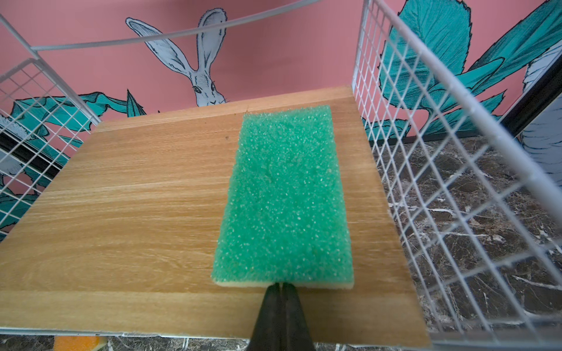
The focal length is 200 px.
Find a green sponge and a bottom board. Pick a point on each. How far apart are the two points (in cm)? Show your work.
Green sponge: pixel (284, 239), depth: about 9.9 cm
Bottom board: pixel (108, 251), depth: about 13.5 cm
Difference across the image: about 12.1 cm
Depth difference = 13.5 - 9.9 = 3.6 cm
Straight-line distance = sqrt(difference across the image^2 + depth difference^2) = sqrt(12.1^2 + 3.6^2) = 12.6 cm
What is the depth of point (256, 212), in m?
0.11
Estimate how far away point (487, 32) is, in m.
0.34
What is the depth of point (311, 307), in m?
0.10
